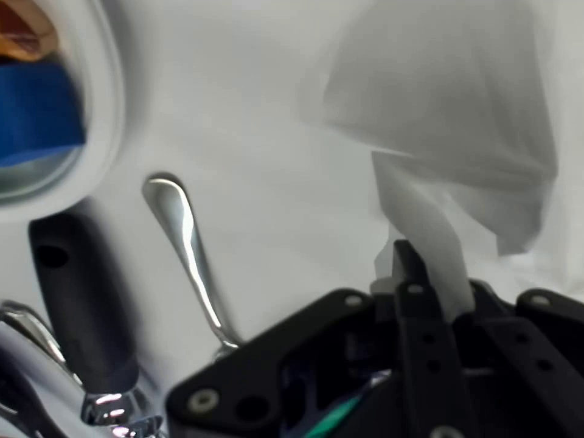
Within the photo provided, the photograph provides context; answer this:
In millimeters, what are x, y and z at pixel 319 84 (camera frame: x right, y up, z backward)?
(10, 50, -166)

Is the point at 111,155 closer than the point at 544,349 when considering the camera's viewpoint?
No

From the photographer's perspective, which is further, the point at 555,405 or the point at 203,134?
the point at 203,134

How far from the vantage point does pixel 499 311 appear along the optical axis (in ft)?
0.366

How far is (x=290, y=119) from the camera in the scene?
6.90 inches

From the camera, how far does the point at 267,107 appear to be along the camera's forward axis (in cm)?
17.4

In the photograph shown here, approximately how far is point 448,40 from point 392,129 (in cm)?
3.7

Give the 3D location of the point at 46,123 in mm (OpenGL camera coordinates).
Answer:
(-85, 33, -164)

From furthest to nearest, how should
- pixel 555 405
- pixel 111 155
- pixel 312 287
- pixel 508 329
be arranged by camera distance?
1. pixel 312 287
2. pixel 111 155
3. pixel 508 329
4. pixel 555 405

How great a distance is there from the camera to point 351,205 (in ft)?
0.643

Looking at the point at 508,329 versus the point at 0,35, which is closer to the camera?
the point at 508,329

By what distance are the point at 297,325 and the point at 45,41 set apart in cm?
13.2

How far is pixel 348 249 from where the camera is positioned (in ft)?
0.692

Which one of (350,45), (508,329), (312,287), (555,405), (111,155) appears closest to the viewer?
(555,405)

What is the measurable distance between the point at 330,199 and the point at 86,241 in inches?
4.42

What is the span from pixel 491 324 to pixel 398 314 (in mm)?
22

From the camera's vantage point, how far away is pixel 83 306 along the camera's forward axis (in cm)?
22.1

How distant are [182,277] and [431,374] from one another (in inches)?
6.68

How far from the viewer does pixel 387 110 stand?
0.547 ft

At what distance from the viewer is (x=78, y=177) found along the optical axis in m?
0.184

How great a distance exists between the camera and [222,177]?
0.194m

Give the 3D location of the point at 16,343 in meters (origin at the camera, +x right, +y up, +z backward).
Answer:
(-0.161, -0.073, -0.279)

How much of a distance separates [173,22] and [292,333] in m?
0.116
